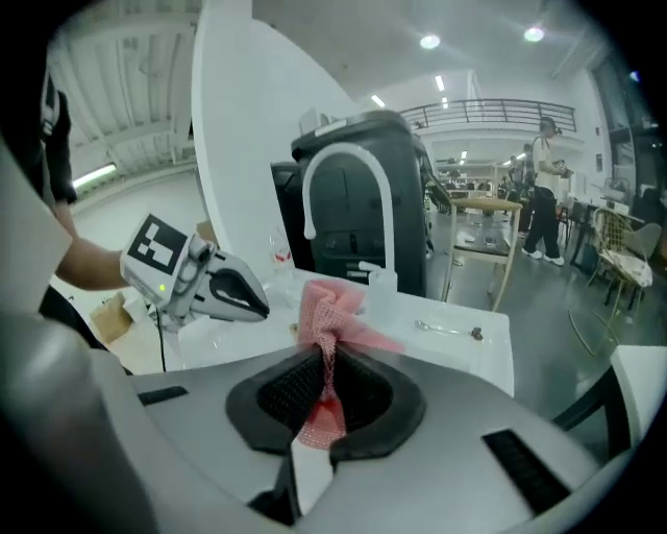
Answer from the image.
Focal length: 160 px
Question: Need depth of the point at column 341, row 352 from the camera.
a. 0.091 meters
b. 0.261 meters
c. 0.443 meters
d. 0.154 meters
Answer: a. 0.091 meters

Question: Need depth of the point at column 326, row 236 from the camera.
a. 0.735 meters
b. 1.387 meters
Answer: a. 0.735 meters

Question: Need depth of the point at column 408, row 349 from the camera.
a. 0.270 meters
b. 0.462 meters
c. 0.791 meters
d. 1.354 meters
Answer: a. 0.270 meters

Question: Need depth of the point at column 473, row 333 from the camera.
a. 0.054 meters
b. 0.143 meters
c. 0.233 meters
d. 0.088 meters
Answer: c. 0.233 meters

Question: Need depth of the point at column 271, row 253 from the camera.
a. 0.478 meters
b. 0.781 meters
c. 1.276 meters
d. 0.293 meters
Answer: a. 0.478 meters

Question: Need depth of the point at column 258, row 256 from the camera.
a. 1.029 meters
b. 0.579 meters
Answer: b. 0.579 meters

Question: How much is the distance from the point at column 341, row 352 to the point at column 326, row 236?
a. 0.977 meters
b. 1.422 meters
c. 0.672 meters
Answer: c. 0.672 meters

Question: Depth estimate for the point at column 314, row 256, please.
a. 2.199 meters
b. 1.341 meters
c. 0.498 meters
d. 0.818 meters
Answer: d. 0.818 meters

